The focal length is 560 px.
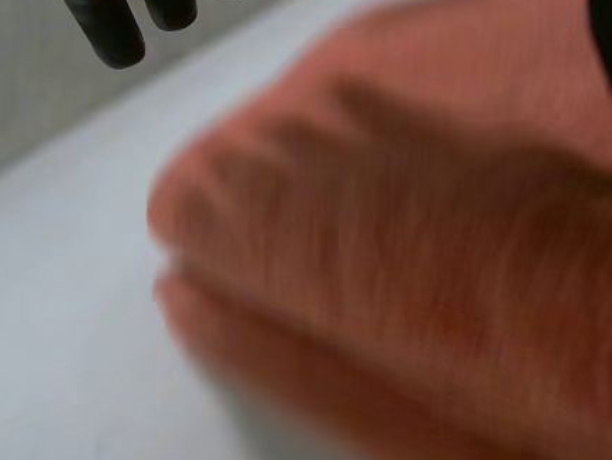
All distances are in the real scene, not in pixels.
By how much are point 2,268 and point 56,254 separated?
0.166ft

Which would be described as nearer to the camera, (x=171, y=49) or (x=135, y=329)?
(x=135, y=329)

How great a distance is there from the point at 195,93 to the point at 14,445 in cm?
35.4

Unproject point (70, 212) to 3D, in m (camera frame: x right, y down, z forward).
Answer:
(-0.163, -0.012, 0.396)

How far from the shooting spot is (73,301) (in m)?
0.287

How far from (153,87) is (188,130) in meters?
0.230

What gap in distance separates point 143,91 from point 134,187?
0.941ft

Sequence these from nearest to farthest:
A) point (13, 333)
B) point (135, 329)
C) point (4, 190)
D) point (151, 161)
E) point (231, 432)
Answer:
1. point (231, 432)
2. point (135, 329)
3. point (13, 333)
4. point (151, 161)
5. point (4, 190)

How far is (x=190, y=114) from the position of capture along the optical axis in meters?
0.458

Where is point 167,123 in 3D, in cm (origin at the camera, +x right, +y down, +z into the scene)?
(-11.6, -9.0, 47.0)

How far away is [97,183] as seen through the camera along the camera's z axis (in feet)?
1.388

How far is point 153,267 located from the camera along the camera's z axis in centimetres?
27.7

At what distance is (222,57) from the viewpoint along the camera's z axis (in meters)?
0.581

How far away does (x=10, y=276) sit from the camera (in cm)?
35.1

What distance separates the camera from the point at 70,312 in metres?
0.278

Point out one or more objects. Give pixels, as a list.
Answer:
- towel (453, 289)

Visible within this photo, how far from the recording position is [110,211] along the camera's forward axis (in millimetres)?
364

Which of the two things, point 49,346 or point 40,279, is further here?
point 40,279
